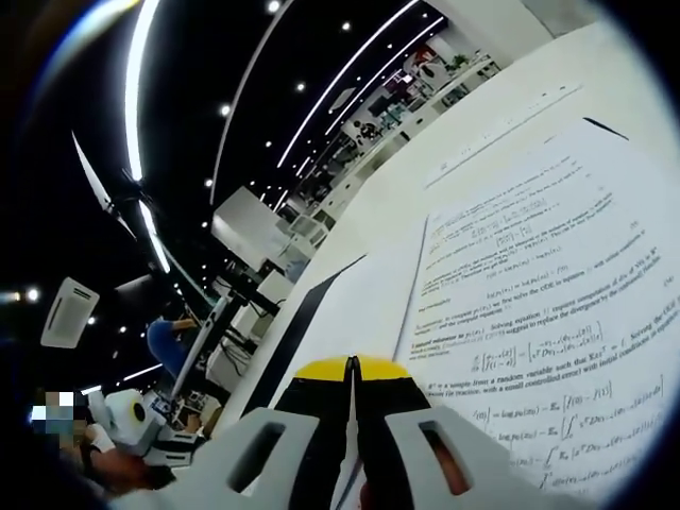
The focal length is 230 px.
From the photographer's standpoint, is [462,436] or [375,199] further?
[375,199]

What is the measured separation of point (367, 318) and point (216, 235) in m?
5.342

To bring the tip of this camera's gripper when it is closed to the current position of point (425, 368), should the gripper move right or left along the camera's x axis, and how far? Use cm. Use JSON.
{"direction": "right", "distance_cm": 3.5}

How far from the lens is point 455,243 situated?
6.01 inches

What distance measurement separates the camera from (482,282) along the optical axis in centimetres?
10.7

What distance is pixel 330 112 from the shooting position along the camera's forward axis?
16.159ft

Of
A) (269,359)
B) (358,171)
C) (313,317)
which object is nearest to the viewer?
(313,317)

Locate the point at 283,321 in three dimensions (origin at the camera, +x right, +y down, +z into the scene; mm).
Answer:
(-142, 134, 464)

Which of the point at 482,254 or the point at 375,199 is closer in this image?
the point at 482,254

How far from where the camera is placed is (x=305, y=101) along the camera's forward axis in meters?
3.941

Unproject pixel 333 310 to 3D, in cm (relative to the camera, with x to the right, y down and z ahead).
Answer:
(-1.9, 6.2, 27.0)

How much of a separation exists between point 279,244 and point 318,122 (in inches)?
132.39

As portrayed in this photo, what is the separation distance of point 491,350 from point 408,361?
0.050m

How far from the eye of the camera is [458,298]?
4.55 inches

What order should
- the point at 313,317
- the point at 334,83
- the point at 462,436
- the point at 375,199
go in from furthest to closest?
the point at 334,83 → the point at 375,199 → the point at 313,317 → the point at 462,436

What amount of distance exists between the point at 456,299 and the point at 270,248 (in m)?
4.440

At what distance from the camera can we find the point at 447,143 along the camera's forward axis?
361 mm

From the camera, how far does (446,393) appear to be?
0.259 ft

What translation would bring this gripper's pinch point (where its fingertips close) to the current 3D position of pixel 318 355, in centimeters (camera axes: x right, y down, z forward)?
(-3.5, 3.7, 9.1)

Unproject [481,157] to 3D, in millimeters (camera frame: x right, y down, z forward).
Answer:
(159, -122, 213)

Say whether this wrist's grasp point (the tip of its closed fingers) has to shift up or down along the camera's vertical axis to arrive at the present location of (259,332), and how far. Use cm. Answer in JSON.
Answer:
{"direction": "down", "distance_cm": 55.6}

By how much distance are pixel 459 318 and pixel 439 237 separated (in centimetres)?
9.0

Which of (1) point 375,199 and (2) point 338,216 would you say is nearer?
(1) point 375,199

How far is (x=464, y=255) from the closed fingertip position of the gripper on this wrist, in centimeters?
9.8

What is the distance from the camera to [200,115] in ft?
6.878

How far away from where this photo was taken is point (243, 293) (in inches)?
21.65

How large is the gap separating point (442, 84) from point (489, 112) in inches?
158.62
